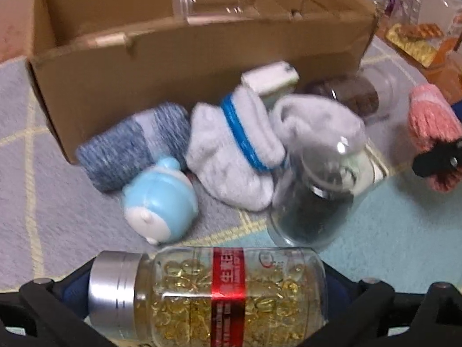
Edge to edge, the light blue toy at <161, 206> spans 4.5 cm.
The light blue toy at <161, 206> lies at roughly 19.0 cm from the camera.
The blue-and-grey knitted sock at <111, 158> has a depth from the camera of 20.6 cm.
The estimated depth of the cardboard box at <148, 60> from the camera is 19.9 cm.
